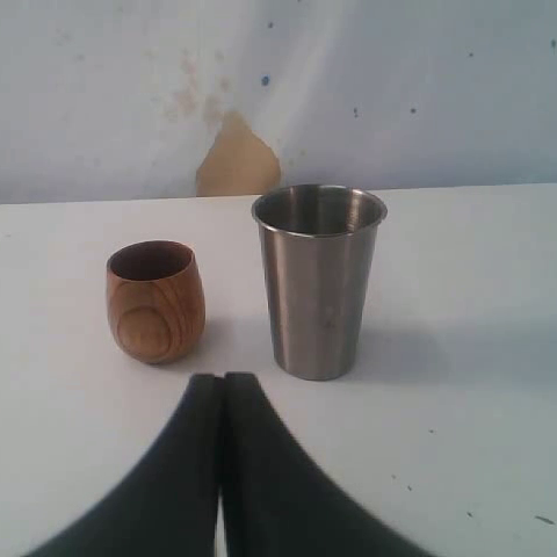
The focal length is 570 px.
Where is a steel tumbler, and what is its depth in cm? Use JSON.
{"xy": [317, 284], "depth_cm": 35.5}
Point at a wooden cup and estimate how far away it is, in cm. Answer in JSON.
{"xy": [154, 302], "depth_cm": 38.1}
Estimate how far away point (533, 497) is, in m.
0.304
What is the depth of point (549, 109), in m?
0.670
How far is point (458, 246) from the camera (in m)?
0.564
